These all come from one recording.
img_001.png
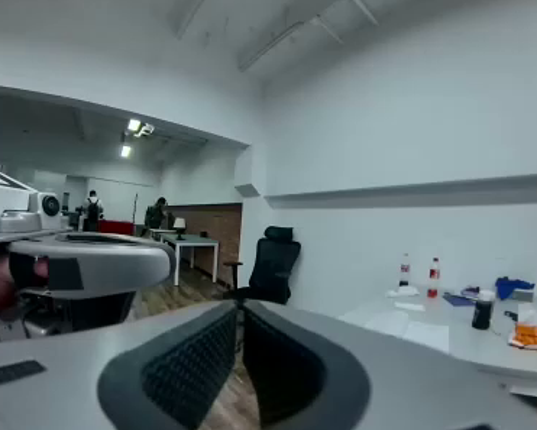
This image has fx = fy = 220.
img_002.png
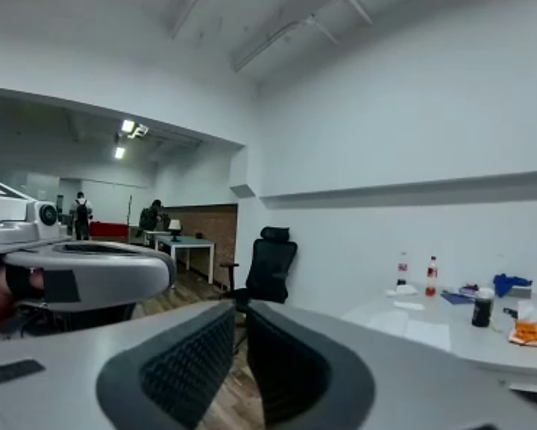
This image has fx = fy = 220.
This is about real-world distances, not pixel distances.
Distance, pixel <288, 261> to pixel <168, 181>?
Just about 4.18m.
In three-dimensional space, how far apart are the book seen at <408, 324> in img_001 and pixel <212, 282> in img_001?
roughly 3.35m
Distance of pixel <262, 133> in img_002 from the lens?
It's 2.79m away.
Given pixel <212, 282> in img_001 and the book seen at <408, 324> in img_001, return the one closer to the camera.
It looks like the book seen at <408, 324> in img_001 is nearer.
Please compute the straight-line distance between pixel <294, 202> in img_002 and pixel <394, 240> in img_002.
It comes to 1.16m.
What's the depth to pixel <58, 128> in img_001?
Looks like 3.75m.
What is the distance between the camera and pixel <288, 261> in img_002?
2.31m.
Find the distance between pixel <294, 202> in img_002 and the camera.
About 2.54m.
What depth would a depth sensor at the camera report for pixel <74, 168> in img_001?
About 4.14m.
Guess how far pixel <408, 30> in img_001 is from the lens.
Roughly 1.41m.
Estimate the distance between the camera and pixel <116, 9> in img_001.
It's about 1.44m away.
